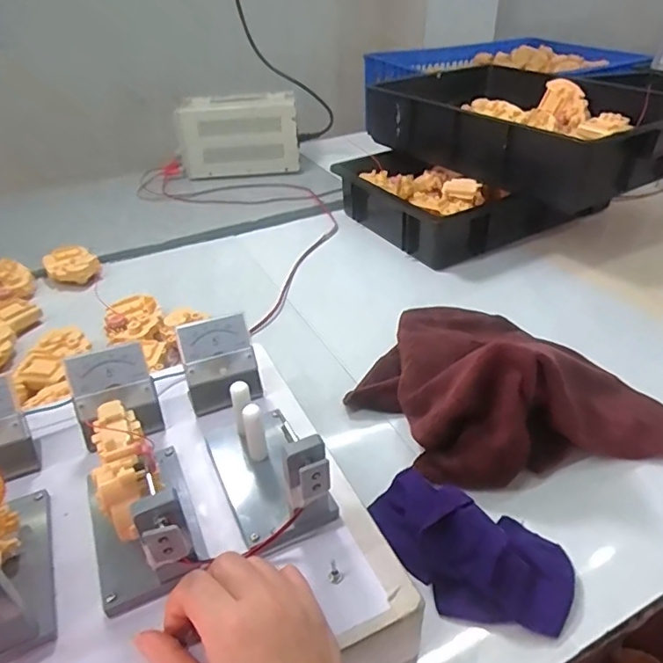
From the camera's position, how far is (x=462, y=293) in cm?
73.8

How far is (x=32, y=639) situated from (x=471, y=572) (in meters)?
0.295

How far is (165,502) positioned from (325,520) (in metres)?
0.125

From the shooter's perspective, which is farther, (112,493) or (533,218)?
(533,218)

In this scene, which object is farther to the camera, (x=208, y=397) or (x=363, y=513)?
(x=208, y=397)

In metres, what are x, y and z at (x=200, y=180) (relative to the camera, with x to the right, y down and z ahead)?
(-0.265, -0.304, 1.066)

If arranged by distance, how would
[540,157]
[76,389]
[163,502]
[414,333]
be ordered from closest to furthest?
[163,502] → [76,389] → [414,333] → [540,157]

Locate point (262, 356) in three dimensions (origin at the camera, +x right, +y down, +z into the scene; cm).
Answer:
(-6.9, 2.5, 52.6)

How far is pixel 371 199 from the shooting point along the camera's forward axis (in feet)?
2.994

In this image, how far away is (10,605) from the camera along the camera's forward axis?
0.973ft

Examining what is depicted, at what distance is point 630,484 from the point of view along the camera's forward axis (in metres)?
0.481

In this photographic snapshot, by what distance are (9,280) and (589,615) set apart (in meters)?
0.776

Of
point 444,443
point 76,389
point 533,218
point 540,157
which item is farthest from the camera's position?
point 533,218

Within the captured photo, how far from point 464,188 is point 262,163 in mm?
468

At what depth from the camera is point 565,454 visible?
1.656ft

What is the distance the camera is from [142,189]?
1053mm

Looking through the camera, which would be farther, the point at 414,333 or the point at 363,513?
the point at 414,333

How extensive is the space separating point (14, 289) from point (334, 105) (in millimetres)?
2083

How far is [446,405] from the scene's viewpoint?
48.6cm

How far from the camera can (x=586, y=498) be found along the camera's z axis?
0.475m

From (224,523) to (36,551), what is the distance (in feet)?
0.426

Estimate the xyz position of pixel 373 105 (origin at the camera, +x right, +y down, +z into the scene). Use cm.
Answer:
(7.5, -40.6, 94.9)

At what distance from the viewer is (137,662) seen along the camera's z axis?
12.36 inches
